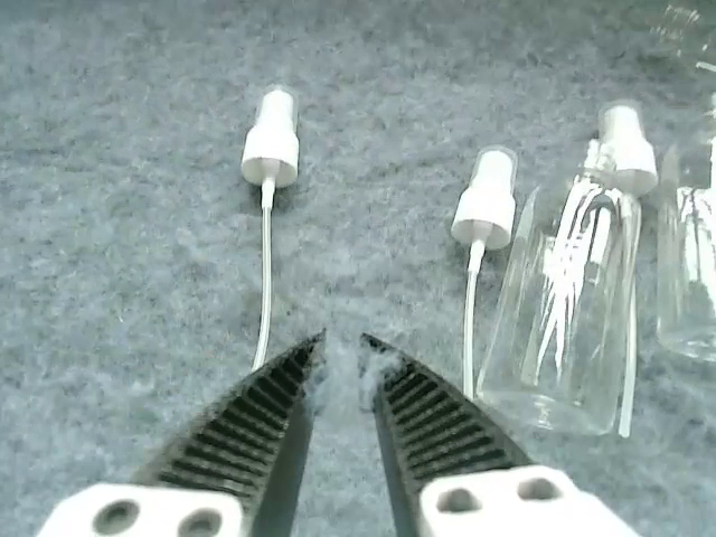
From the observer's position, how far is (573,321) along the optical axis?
0.196 metres

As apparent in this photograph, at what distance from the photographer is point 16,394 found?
18.5 centimetres

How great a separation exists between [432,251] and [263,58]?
0.137 metres

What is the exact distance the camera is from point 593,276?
0.668ft

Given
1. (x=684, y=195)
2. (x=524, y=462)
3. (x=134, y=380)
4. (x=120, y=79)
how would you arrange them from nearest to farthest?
(x=524, y=462) → (x=134, y=380) → (x=684, y=195) → (x=120, y=79)

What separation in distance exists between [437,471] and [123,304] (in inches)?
6.19

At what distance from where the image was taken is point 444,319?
0.198 m

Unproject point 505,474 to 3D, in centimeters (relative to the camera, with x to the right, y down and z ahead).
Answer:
(2.3, 3.3, 8.0)

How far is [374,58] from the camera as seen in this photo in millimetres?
260

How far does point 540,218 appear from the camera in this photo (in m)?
0.216

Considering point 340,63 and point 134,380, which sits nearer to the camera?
point 134,380

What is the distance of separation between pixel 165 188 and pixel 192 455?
0.162 metres

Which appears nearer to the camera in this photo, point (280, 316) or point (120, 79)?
point (280, 316)

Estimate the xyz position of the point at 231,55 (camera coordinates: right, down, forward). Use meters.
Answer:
(-0.065, -0.109, 0.261)

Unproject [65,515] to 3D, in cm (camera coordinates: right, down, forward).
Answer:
(-4.1, 3.5, 7.0)

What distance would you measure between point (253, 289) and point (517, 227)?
0.114 meters

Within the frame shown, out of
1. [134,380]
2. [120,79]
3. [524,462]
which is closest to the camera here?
[524,462]

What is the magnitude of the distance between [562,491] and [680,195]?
0.194 meters

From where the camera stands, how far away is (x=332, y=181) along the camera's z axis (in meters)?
0.227

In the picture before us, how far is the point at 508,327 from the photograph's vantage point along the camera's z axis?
196mm

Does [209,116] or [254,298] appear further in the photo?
[209,116]

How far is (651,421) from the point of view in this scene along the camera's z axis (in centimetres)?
18.1

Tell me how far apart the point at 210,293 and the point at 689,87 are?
0.248 m
